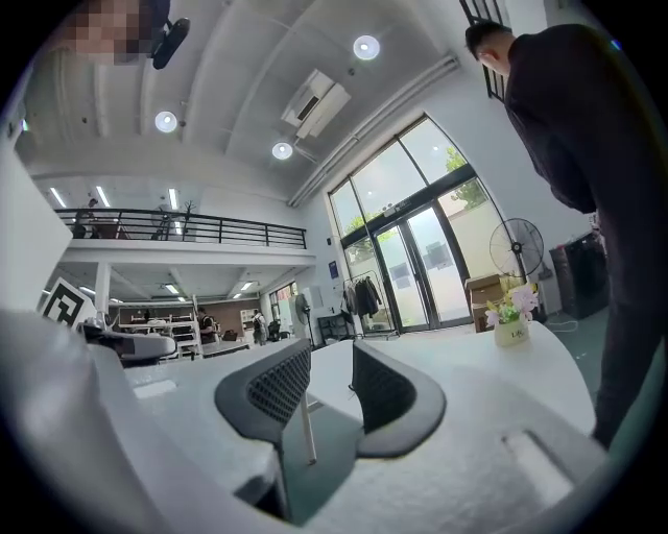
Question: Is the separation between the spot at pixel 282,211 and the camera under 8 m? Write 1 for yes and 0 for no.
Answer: 1

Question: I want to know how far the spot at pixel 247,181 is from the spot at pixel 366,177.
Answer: 3.48 m

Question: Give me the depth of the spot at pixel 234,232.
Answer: 3.60 m

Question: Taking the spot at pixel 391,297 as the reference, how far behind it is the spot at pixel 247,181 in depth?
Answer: 0.93 m

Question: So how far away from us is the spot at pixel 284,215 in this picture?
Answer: 4.87 m

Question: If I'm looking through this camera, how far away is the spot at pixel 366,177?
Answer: 3.75 m

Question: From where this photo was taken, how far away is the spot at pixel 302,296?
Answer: 4.44 m

